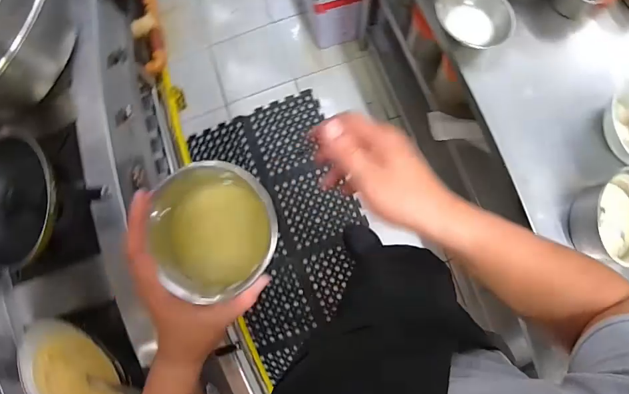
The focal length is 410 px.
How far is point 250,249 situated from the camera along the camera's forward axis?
0.421 metres

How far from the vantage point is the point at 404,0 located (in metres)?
1.097

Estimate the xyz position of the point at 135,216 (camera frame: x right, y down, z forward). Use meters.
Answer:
(-0.153, 0.019, 0.325)

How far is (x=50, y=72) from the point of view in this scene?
0.796m

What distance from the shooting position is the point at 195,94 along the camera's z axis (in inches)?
66.25

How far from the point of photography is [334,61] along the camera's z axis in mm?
1598

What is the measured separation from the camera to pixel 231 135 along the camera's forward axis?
64.57 inches

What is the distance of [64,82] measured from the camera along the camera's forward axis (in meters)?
0.825

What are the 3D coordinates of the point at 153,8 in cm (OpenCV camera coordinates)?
(-75.5, -82.7, 161.6)

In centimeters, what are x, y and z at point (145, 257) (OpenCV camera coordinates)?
(-15.0, 5.5, 33.8)

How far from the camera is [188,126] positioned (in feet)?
5.439

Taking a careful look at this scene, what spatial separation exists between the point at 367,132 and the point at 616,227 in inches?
24.72

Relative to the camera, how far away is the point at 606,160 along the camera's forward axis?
0.687m

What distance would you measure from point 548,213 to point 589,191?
0.116m
